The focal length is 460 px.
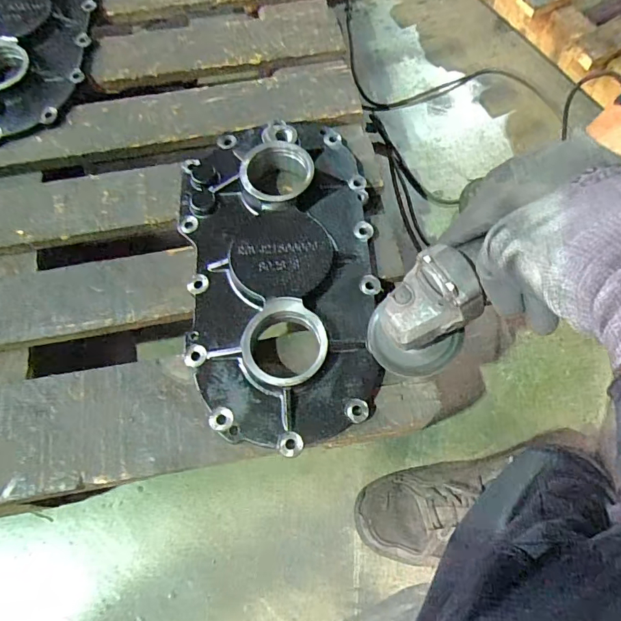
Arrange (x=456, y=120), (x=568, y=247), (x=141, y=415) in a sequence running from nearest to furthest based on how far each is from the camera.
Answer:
(x=568, y=247) → (x=141, y=415) → (x=456, y=120)

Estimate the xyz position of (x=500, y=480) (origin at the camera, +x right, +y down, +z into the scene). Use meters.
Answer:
(0.198, 0.178, 0.476)

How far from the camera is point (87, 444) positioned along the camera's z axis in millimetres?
462

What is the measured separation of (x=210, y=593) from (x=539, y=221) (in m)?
0.548

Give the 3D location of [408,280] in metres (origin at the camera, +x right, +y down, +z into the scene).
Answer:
(0.092, -0.029, 0.430)

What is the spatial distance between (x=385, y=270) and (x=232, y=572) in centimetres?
40.5

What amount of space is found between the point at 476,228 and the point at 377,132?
454 mm

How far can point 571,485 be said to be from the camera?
17.39 inches

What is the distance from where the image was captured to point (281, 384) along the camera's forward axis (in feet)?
1.485

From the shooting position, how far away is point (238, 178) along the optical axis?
0.544 metres

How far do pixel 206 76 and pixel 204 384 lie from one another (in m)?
0.454

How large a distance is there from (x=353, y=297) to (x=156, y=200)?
0.280m

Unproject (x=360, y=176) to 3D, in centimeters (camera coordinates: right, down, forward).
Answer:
(6.2, -16.8, 57.3)

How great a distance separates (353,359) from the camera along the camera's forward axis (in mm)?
481

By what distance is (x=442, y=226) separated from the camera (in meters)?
0.721

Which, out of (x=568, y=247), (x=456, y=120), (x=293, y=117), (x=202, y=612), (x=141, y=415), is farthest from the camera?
(x=456, y=120)

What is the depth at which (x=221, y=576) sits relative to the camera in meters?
0.546

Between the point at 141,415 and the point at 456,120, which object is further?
the point at 456,120

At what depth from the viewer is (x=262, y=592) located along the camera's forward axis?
54.1 cm

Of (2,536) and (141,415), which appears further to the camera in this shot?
(2,536)

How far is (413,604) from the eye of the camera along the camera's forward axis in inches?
20.95

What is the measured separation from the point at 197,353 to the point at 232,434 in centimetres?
9.4

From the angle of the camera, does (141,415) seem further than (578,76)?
No
